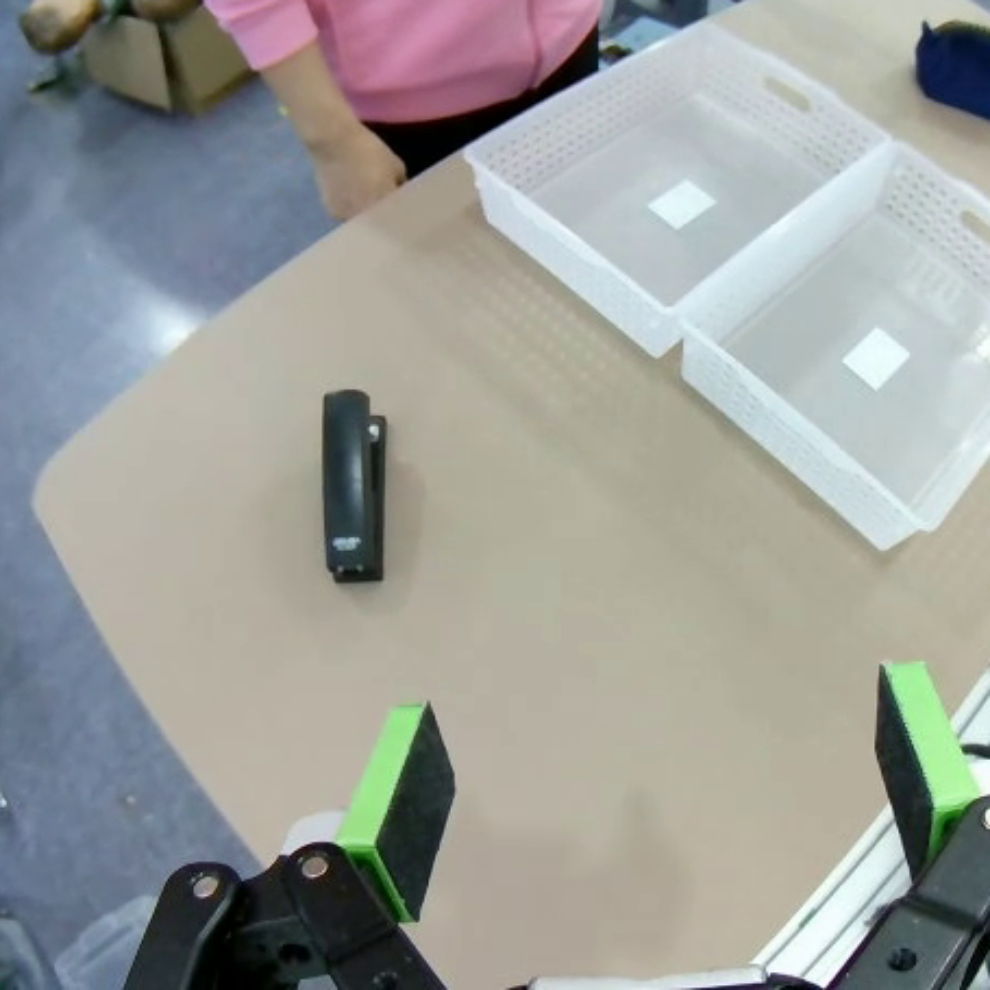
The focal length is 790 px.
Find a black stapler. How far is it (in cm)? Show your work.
Location: (349, 484)
Endpoints: (354, 390), (354, 582)
Span in pixels = 582 - 390 = 192 px
Physical span ≈ 12.1 cm
Depth = focal length · physical span / span in pixels = 790 · 12.1 / 192 = 49.8 cm
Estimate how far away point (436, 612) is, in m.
0.490
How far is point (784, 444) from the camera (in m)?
0.520
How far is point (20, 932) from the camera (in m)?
1.019
